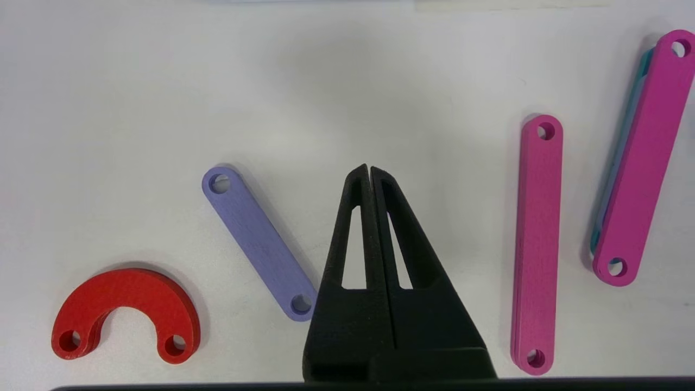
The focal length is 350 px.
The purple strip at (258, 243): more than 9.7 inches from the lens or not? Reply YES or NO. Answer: NO
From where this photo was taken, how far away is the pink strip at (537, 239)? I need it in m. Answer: Somewhere near 0.173 meters.
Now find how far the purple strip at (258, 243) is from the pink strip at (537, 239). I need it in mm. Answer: My estimate is 138 millimeters.
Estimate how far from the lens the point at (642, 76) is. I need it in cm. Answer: Maybe 17.9 centimeters.
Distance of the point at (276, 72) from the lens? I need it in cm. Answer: Roughly 18.4 centimeters from the viewpoint.
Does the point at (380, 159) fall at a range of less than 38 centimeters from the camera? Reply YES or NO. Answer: YES
